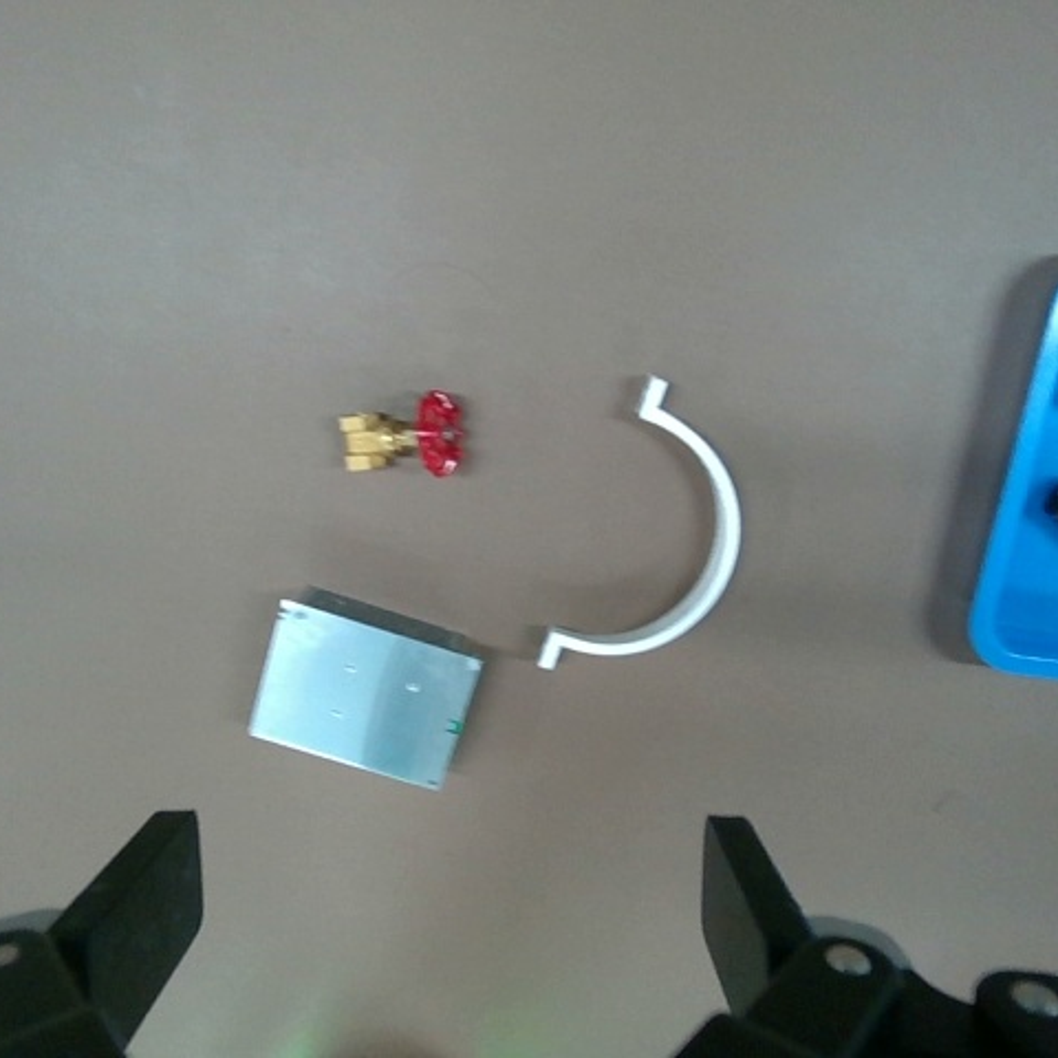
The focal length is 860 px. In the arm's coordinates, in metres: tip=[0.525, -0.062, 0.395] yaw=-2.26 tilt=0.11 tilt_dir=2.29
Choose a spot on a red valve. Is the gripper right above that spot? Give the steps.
Red valve: at (437, 417)
Where the gripper would land: (499, 512)
Gap right in the image ~ -0.035 m
Gap up in the image ~ 0.064 m
Image right, in the arm's axes = (cos(yaw), sin(yaw)) = (cos(-2.26), sin(-2.26)) = (-0.636, -0.772)
Image up, in the arm's axes = (-sin(yaw), cos(yaw)) = (0.772, -0.636)
Move = gap right * image right + gap up * image up = -0.035 * (-0.636, -0.772) + 0.064 * (0.772, -0.636) = (0.072, -0.014) m
Target = tip + move = (0.525, -0.062) + (0.072, -0.014) = (0.597, -0.076) m
Length of the move = sqrt(0.072**2 + (-0.014)**2) = 0.073 m
Lined up (within 0.02 m)? 0.073 >= 0.02, so no
